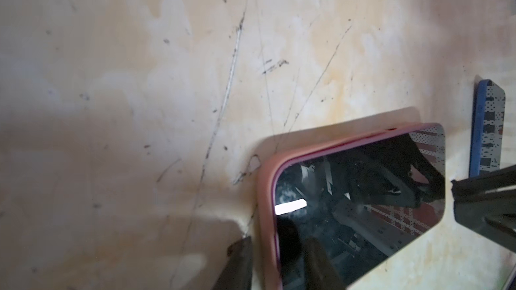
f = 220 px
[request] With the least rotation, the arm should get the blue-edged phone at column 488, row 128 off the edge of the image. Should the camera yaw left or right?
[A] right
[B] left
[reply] [B]
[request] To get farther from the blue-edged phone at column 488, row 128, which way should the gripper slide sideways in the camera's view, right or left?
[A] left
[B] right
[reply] [A]
